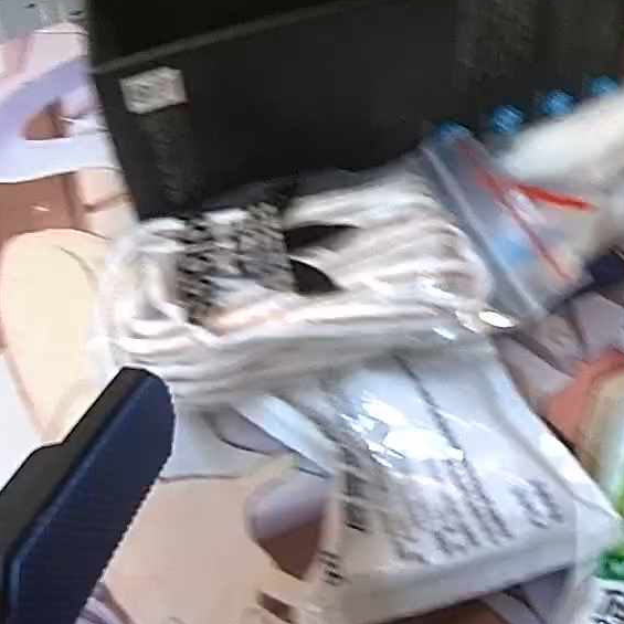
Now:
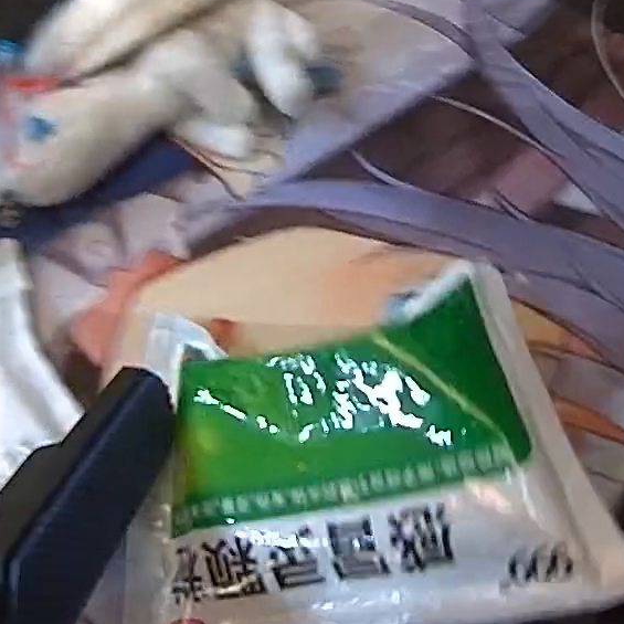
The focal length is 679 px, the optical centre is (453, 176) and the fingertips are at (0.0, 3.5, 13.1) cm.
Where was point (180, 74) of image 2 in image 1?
out of view
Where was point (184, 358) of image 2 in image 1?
out of view
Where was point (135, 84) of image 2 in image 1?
[614, 207]
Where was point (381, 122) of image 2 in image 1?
out of view
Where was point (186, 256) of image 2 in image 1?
out of view
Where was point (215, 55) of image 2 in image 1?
out of view
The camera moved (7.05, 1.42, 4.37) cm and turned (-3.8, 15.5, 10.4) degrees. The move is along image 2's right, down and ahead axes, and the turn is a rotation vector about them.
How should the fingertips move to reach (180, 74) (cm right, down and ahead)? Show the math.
Same point in image 1: out of view, so can't triangulate
Estimated depth ≈ 15.2 cm
Right of the camera ≈ -6.5 cm
Down from the camera ≈ -2.4 cm
Offset = (right, down, depth) - fingertips = (-6.5, -2.4, 15.2) - (0.0, 3.5, 13.1) = (-6.5, -5.9, 2.1) cm
Between the fingers? no
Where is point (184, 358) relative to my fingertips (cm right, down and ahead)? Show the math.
Same point in image 1: out of view, so can't triangulate
Estimated depth ≈ 12.0 cm
Right of the camera ≈ -5.2 cm
Down from the camera ≈ 3.5 cm
Offset = (right, down, depth) - fingertips = (-5.2, 3.5, 12.0) - (0.0, 3.5, 13.1) = (-5.2, 0.0, -1.1) cm
Between the fingers? no
